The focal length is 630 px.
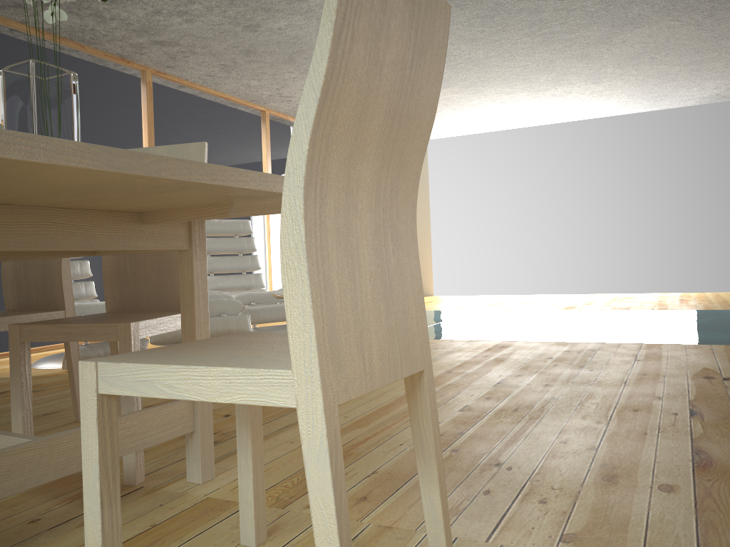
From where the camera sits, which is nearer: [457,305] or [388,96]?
[388,96]

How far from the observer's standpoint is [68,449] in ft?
4.48

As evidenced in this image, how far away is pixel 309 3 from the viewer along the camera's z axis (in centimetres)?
454

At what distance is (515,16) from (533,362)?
289 centimetres

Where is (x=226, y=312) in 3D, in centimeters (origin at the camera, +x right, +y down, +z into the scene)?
(-80, 33, 366)

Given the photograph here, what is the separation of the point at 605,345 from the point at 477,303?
12.9ft

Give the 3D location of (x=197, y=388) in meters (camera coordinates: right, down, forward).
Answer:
(-0.24, 0.19, 0.90)

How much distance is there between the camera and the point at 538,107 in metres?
8.04

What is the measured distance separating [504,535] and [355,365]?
0.67 meters

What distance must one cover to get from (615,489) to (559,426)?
0.59 metres

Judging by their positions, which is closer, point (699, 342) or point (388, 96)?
point (388, 96)

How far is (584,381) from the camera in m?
2.84

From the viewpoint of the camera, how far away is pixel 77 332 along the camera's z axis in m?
1.75

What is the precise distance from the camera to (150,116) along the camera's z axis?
5.82 metres

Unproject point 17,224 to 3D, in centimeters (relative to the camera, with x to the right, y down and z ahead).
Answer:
(-70, -6, 128)

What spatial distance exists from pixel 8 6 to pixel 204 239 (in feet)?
12.3

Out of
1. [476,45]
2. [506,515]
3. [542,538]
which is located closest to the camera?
[542,538]

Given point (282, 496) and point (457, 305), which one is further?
point (457, 305)

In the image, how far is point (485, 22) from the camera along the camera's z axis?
16.5 feet

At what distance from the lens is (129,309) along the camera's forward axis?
216cm

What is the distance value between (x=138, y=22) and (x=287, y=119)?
327cm

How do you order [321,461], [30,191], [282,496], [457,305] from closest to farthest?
[321,461] < [30,191] < [282,496] < [457,305]

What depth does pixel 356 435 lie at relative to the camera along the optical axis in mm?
2103
